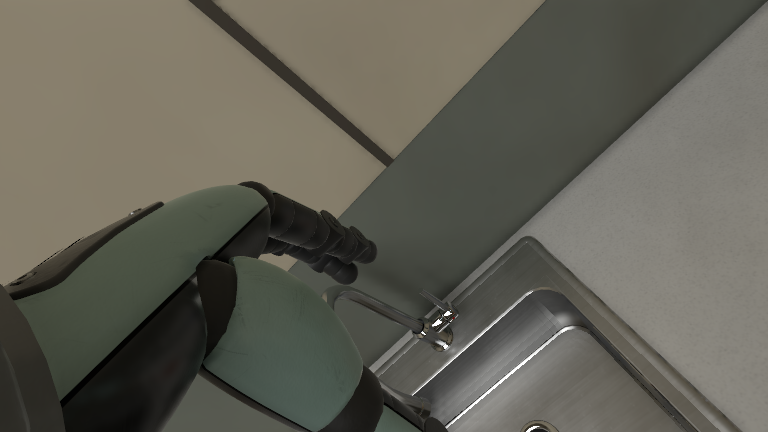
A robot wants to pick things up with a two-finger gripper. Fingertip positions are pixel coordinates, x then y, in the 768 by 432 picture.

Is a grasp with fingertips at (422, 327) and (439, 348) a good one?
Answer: Yes

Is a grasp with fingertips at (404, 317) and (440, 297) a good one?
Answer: Yes

